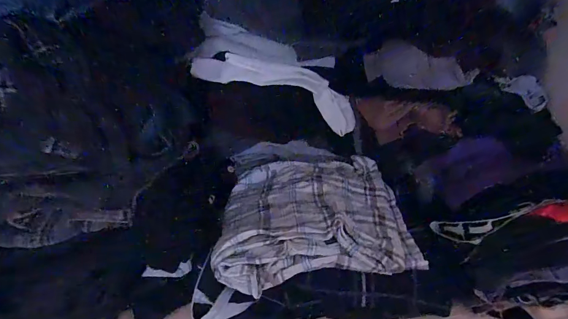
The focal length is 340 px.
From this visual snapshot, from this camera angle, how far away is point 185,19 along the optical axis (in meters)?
0.496

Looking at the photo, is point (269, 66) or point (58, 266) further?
point (269, 66)

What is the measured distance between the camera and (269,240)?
1.246 feet

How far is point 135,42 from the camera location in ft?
1.501

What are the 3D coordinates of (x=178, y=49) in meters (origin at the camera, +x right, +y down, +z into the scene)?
(-0.155, -0.161, 0.500)

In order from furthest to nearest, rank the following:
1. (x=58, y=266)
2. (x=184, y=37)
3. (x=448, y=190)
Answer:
1. (x=184, y=37)
2. (x=448, y=190)
3. (x=58, y=266)

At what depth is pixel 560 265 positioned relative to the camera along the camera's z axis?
340 millimetres

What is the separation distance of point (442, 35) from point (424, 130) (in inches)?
5.11

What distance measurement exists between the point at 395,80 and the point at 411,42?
5.5 centimetres

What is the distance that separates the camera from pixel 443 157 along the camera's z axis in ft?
1.530

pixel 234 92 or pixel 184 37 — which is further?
pixel 234 92

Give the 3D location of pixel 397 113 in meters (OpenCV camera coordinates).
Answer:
(0.166, -0.068, 0.499)

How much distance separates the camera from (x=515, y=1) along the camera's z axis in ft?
1.437

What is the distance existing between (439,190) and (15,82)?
50.3cm

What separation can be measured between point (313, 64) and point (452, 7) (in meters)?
0.204

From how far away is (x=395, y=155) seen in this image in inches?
19.92

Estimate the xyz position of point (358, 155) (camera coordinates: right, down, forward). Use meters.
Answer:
(0.118, -0.006, 0.540)

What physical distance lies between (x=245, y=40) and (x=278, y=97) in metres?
0.104

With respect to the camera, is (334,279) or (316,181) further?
(316,181)

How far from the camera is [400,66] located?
490mm

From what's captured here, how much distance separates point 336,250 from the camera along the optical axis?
37.7 centimetres

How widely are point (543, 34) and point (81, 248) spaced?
61.9 cm

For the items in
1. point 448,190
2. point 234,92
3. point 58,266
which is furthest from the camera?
point 234,92
